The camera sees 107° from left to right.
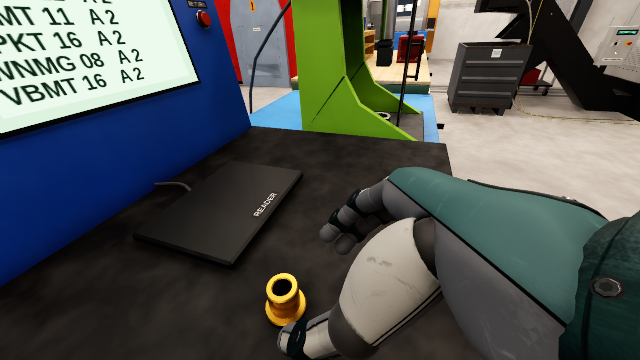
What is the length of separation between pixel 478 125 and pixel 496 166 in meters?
1.322

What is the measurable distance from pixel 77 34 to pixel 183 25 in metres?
0.177

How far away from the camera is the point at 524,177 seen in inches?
95.26

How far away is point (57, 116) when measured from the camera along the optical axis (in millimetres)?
284

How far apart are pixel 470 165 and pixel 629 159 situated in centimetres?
173.6

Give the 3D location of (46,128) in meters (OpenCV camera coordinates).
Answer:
(-0.321, -0.060, 0.279)

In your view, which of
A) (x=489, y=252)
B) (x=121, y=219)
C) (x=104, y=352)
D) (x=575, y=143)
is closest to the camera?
(x=489, y=252)

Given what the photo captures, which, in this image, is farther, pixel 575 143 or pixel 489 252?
pixel 575 143

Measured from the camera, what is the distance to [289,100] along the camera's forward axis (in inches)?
47.26

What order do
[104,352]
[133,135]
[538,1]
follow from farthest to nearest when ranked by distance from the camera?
[538,1] > [133,135] > [104,352]

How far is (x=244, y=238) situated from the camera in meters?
0.278

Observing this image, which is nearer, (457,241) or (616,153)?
(457,241)

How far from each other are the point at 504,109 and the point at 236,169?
482.5 cm

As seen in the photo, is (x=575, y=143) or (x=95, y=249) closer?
(x=95, y=249)

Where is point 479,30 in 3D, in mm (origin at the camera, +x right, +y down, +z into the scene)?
(6161, -5775, 9192)

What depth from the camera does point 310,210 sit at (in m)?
0.337

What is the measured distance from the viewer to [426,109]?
987 mm

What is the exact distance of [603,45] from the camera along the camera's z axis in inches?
134.97

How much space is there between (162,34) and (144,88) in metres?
0.101

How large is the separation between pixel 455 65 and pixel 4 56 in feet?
17.388

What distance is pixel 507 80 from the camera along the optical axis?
364.8 cm

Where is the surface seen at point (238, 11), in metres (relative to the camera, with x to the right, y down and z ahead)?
(-2.029, -4.196, 5.925)

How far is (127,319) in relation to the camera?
219 mm
